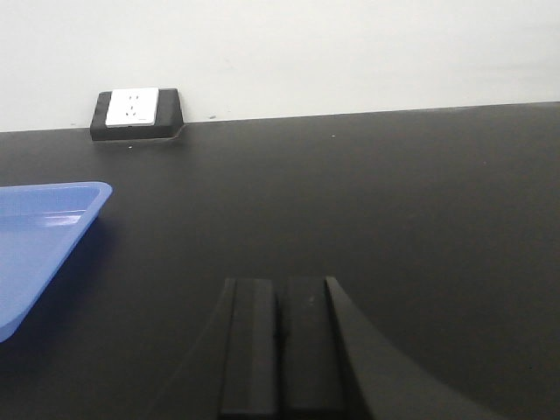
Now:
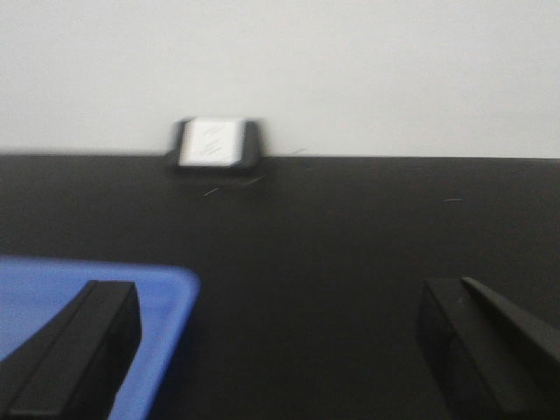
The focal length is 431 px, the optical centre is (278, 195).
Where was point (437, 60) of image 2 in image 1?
[320, 30]
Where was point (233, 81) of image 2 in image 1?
[152, 54]
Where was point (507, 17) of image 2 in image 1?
out of view
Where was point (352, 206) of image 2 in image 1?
[258, 145]
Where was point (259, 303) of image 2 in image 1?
[176, 200]
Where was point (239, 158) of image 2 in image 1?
[157, 118]
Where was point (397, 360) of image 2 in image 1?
[286, 216]
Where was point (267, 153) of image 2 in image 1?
[186, 120]
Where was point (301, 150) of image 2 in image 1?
[217, 116]
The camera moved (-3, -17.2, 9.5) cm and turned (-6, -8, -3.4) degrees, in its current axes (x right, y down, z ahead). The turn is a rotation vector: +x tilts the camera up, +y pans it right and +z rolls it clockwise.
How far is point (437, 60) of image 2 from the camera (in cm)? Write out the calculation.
Match in image 1: (320, 30)
Lens distortion: small
With the camera's turn undone = (320, 30) rotated by (6, 8, 3.4) degrees = (398, -24)
Parallax in y = -24 - 60 = -84 px
Pixels from centre = -24 - 195 = -219 px
Depth = (focal length * move down - pixels from centre * move ahead) / parallax = (431 * (-17.2) - (-219) * 9.5) / (-84) = (-7413.2 - (-2080.5)) / (-84) = -5332.7 / (-84) = 63.5 cm
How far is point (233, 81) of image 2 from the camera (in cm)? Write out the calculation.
Match in image 1: (152, 54)
Lens distortion: small
With the camera's turn undone = (152, 54) rotated by (6, 8, 3.4) degrees = (221, 1)
Parallax in y = 1 - 81 = -80 px
Pixels from centre = 1 - 195 = -194 px
Depth = (focal length * move down - pixels from centre * move ahead) / parallax = (431 * (-17.2) - (-194) * 9.5) / (-80) = (-7413.2 - (-1843)) / (-80) = -5570.2 / (-80) = 69.6 cm
